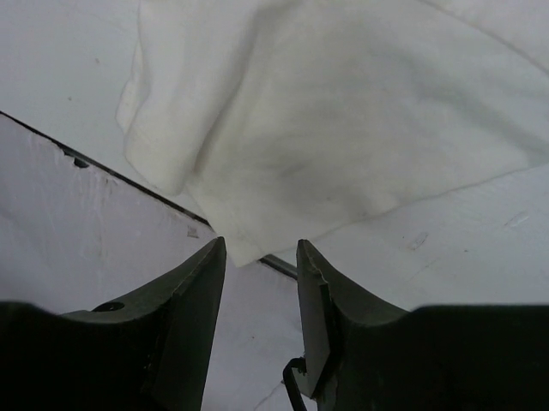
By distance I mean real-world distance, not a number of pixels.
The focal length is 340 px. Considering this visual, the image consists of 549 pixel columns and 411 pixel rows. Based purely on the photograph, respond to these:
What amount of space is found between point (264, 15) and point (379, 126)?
0.252 ft

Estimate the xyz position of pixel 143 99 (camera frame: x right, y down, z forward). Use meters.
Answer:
(-0.077, -0.065, 0.197)

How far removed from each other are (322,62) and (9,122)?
234mm

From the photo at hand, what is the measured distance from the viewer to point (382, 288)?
0.694ft

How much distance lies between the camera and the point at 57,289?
1.102 feet

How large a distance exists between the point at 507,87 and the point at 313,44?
8.7 cm

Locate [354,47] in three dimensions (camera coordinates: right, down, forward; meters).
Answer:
(0.037, -0.075, 0.154)

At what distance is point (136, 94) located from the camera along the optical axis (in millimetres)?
201

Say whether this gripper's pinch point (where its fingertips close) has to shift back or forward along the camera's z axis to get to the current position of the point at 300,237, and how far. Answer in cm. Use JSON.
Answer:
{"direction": "forward", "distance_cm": 6.2}

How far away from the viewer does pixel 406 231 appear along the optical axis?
0.189 m

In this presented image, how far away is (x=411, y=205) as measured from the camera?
7.13 inches

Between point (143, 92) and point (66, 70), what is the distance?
0.200ft

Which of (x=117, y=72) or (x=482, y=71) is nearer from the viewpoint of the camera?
(x=482, y=71)

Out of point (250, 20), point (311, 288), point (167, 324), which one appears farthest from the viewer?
point (250, 20)

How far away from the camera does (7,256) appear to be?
0.338 meters

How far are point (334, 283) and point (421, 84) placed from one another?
0.109m

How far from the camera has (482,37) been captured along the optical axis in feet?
0.451

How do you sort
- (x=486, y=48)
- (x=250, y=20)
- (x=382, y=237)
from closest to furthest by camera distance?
1. (x=486, y=48)
2. (x=250, y=20)
3. (x=382, y=237)

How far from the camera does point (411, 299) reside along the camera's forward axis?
0.208 meters

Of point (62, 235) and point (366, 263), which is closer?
point (366, 263)

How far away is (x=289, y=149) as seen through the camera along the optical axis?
0.612ft

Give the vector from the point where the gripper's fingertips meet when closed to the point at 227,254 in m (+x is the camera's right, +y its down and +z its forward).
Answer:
(-0.027, 0.015, 0.089)

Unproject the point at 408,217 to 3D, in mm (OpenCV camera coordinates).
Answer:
(74, 4, 185)

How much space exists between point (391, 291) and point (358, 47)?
0.142m

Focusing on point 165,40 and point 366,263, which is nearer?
point 165,40

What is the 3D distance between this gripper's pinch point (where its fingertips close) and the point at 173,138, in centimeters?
7.9

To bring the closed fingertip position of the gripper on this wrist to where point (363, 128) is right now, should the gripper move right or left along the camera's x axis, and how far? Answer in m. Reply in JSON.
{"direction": "right", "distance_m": 0.051}
